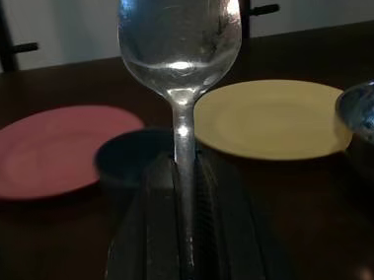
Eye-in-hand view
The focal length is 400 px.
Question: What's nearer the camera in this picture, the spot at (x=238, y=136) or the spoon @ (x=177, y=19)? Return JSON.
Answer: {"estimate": "spoon @ (x=177, y=19)"}

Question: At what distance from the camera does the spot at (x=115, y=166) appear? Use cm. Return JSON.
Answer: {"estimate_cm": 35.6}

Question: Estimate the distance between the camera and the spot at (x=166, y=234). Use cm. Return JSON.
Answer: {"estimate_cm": 7.5}

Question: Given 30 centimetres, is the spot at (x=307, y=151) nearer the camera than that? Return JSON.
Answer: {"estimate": false}

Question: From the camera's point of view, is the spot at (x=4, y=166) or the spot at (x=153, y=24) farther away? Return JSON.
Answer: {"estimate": "spot at (x=4, y=166)"}

